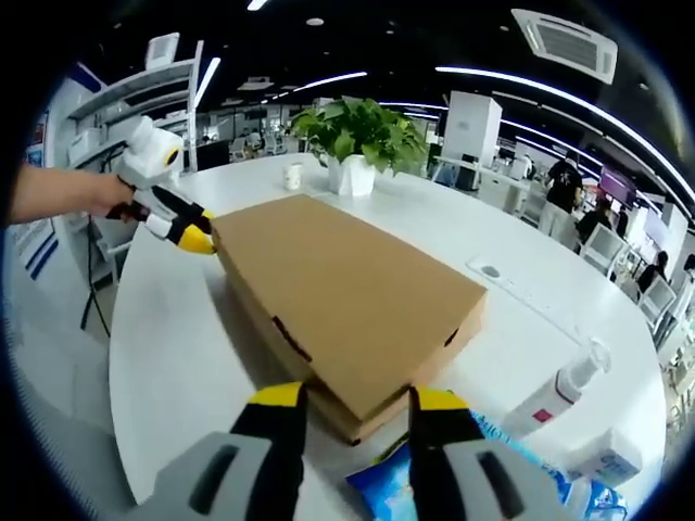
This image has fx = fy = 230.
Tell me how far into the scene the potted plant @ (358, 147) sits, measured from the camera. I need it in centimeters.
Around 51.4 cm

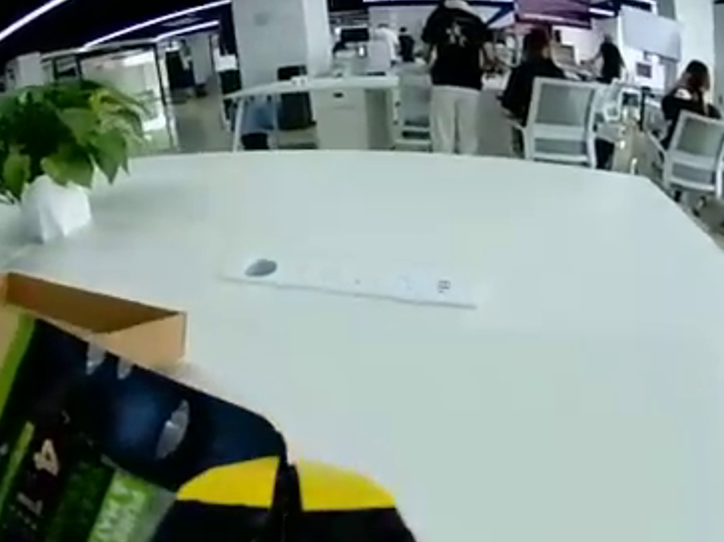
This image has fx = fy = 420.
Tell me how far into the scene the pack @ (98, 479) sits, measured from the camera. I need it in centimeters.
Around 12.3 cm

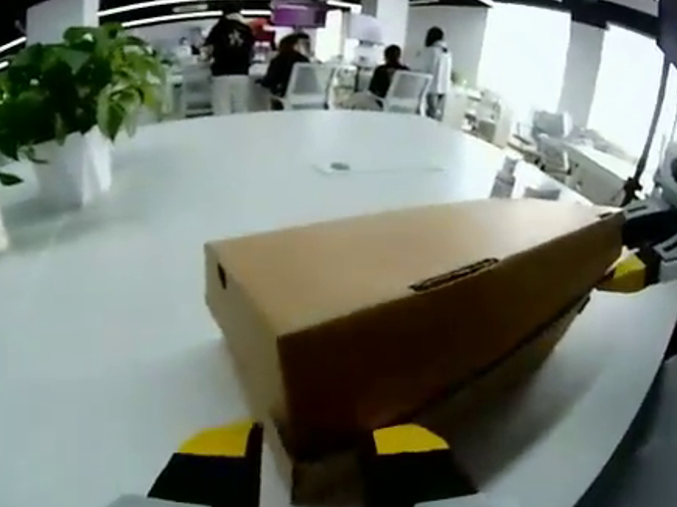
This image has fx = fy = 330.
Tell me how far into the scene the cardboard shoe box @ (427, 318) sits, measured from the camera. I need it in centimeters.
Around 10.0 cm

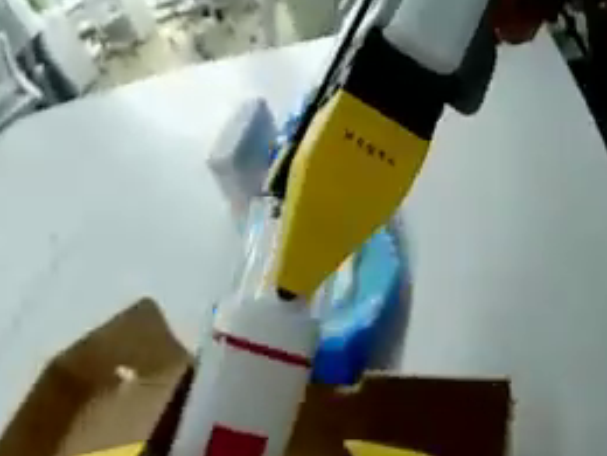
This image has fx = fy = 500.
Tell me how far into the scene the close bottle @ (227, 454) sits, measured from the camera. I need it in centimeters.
Around 11.3 cm

